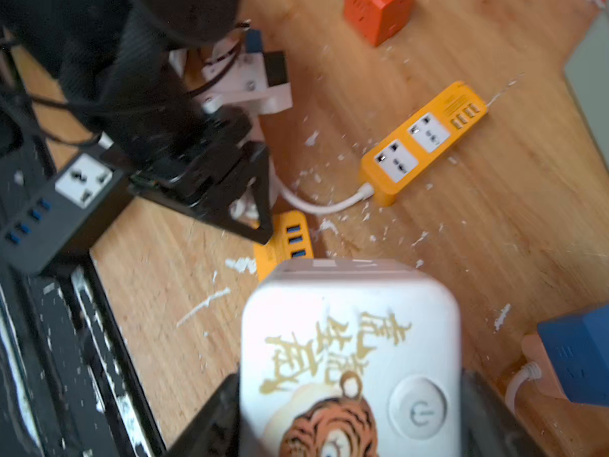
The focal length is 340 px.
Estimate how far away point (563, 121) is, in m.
0.42
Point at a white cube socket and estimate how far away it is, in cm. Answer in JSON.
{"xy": [350, 320], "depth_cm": 8.2}
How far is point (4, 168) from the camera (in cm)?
32.0
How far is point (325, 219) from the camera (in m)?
0.34
